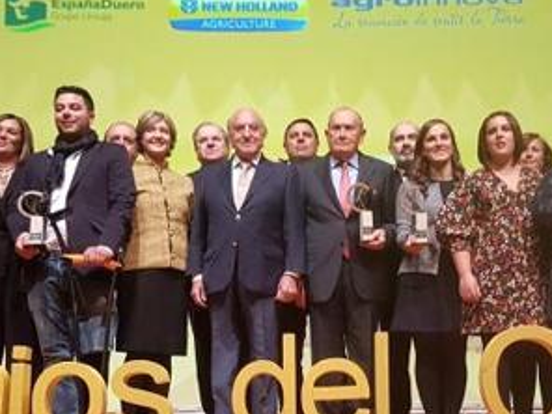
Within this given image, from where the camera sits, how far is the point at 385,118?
192 inches

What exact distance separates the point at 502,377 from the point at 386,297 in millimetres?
577

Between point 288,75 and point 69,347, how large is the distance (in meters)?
1.80

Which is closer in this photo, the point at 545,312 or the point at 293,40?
the point at 545,312

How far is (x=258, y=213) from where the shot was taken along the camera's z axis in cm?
409

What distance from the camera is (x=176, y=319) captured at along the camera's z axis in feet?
13.2

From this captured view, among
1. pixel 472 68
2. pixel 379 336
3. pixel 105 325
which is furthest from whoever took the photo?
pixel 472 68

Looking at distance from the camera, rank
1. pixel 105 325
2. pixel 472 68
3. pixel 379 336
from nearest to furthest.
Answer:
pixel 379 336 → pixel 105 325 → pixel 472 68

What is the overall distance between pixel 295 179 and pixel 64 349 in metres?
1.16

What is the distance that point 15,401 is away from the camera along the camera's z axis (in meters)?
3.04

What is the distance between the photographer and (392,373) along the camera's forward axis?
4.10 meters

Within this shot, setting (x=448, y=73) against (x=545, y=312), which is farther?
(x=448, y=73)

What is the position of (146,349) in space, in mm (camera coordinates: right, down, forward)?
(-508, 559, 3941)

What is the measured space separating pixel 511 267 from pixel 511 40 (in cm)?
143

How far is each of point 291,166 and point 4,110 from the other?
1556 mm

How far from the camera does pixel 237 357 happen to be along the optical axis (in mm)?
4027

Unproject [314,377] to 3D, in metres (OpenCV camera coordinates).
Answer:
(0.12, 0.52, 3.08)

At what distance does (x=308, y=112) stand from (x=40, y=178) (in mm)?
1436

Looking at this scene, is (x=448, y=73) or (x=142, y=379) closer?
(x=142, y=379)

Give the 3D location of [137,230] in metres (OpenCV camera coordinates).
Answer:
(-0.56, 0.10, 4.12)

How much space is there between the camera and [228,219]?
4.08 metres

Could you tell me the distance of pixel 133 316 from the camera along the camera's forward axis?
399cm

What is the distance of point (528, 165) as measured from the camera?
4487 mm
